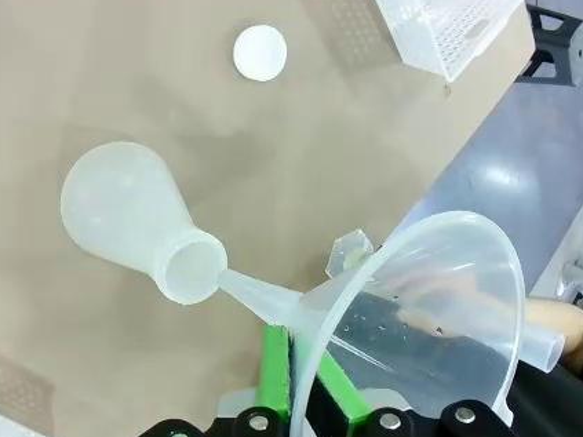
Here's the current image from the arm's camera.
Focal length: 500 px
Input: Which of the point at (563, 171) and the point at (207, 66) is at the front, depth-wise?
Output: the point at (207, 66)
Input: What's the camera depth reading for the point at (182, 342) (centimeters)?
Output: about 52.1 cm
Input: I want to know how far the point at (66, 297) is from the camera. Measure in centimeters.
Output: about 42.5 cm
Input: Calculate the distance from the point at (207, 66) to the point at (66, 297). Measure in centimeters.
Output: about 24.9 cm
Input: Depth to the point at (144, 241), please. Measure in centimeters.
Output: about 30.7 cm
